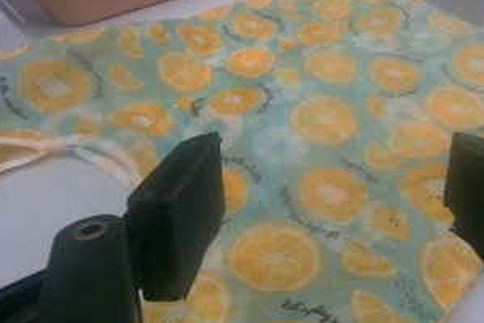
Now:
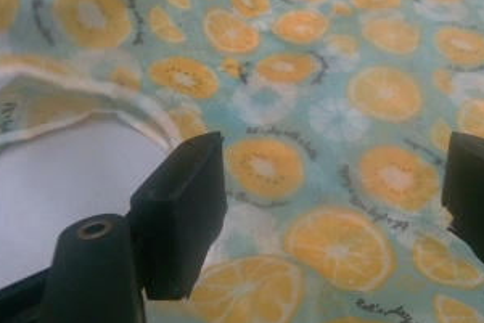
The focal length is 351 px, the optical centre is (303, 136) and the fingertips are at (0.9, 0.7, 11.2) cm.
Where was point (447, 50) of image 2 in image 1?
[380, 78]
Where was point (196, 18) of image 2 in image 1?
[151, 64]
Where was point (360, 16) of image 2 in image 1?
[304, 50]
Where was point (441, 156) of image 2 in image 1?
[372, 173]
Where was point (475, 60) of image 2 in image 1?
[404, 86]
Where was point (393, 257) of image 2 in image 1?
[323, 260]
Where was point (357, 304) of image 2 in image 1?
[283, 306]
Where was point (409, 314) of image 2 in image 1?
[328, 312]
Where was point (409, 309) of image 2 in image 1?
[329, 308]
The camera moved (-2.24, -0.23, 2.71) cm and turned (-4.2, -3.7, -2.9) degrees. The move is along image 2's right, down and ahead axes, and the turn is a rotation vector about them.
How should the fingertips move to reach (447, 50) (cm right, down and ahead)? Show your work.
Same point in image 1: (380, 78)
Lens distortion: small
Without the rotation = (380, 78) rotated by (4.2, 3.7, 2.9) degrees = (409, 55)
Shift in x = 409 - 447 = -38 px
Pixels from centre = 409 - 303 = 106 px
Depth = (focal length * move right - pixels from centre * move ahead) / shift = (351 * (-2.24) - 106 * 2.71) / (-38) = (-786.24 - 287.26) / (-38) = -1073.5 / (-38) = 28.2 cm
Right of the camera = (x - centre x) * depth / focal length = (447 - 303) * 28.2 / 351 = 11.6 cm
Down from the camera = (y - centre y) * depth / focal length = (50 - 136) * 28.2 / 351 = -6.9 cm
From the fingertips = (right, down, depth) - fingertips = (11.6, -6.9, 28.2) - (0.9, 0.7, 11.2) = (10.7, -7.6, 17.0) cm
If I closed now, would that point be between the fingertips? no
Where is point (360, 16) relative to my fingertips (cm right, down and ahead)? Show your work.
Same point in image 1: (304, 50)
Lens distortion: small
Without the rotation = (304, 50) rotated by (4.2, 3.7, 2.9) degrees = (332, 23)
Shift in x = 332 - 360 = -28 px
Pixels from centre = 332 - 303 = 29 px
Depth = (focal length * move right - pixels from centre * move ahead) / shift = (351 * (-2.24) - 29 * 2.71) / (-28) = (-786.24 - 78.59) / (-28) = -864.83 / (-28) = 30.9 cm
Right of the camera = (x - centre x) * depth / focal length = (360 - 303) * 30.9 / 351 = 5.0 cm
Down from the camera = (y - centre y) * depth / focal length = (16 - 136) * 30.9 / 351 = -10.6 cm
From the fingertips = (right, down, depth) - fingertips = (5.0, -10.6, 30.9) - (0.9, 0.7, 11.2) = (4.1, -11.3, 19.7) cm
If I closed now, would that point be between the fingertips? no
